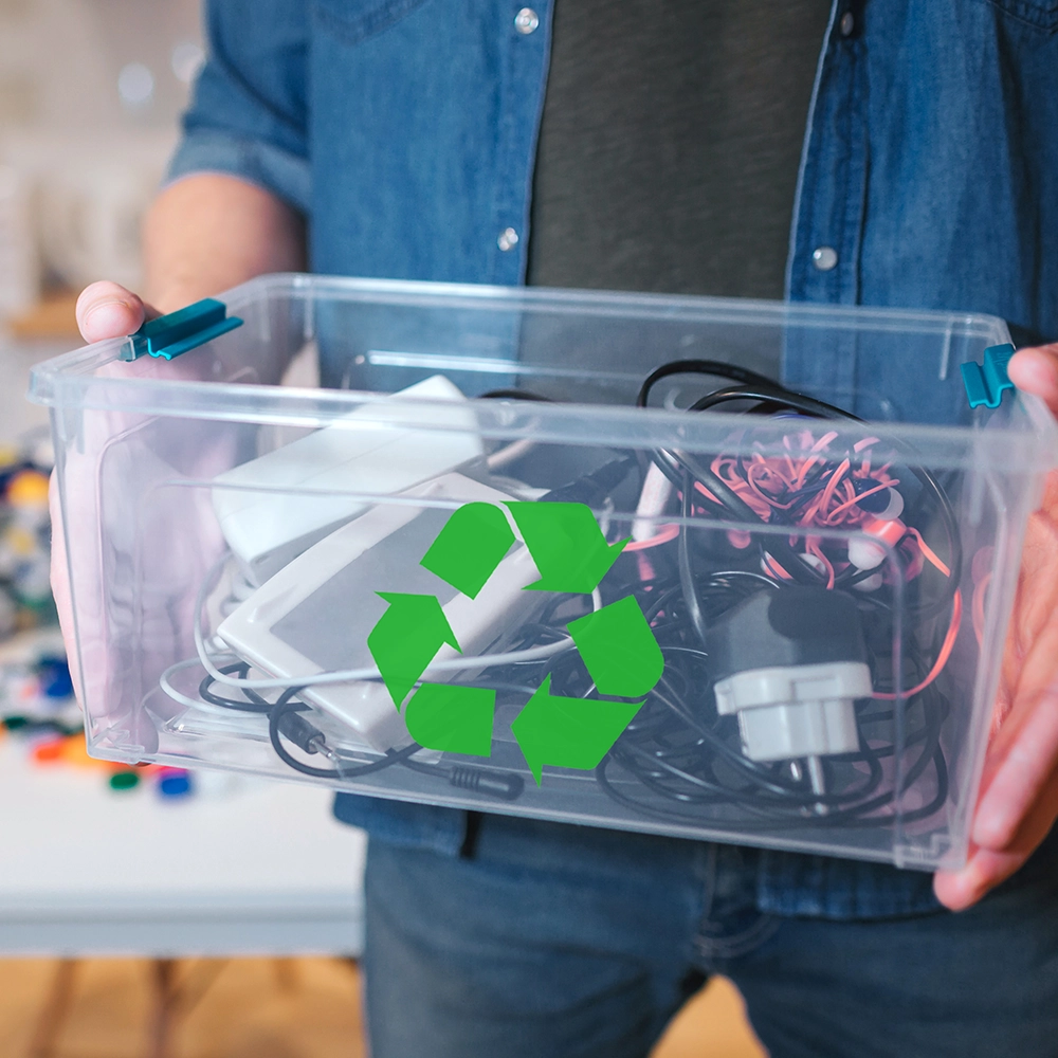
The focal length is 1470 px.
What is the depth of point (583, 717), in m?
0.529
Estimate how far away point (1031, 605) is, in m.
0.548
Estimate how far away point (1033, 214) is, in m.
0.647
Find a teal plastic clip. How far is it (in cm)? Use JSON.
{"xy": [181, 330], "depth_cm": 58.1}
